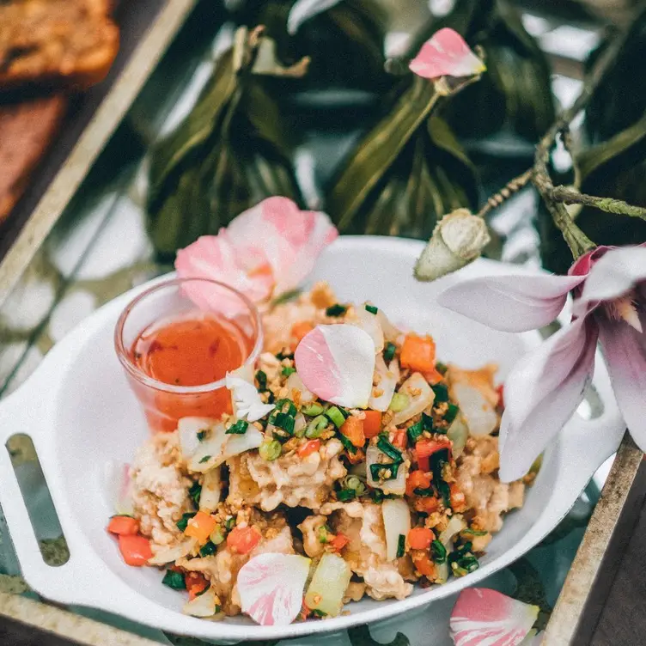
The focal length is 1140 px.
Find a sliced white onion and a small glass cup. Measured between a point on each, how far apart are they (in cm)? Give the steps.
Sliced white onion: at (328, 585), depth ≈ 37.5 cm
Small glass cup: at (166, 313), depth ≈ 44.4 cm
Gap in the image plane ≈ 11.0 cm
Depth gap = 44.4 - 37.5 = 6.9 cm
Distance = √(gap in the image plane² + depth gap²) = √(11.0² + 6.9²) = 13.0 cm
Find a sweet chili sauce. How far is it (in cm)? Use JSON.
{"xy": [188, 366], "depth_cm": 43.1}
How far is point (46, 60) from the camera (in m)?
0.549
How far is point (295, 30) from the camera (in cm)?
48.2
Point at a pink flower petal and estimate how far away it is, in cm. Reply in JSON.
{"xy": [544, 394], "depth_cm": 33.7}
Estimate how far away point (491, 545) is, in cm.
39.7
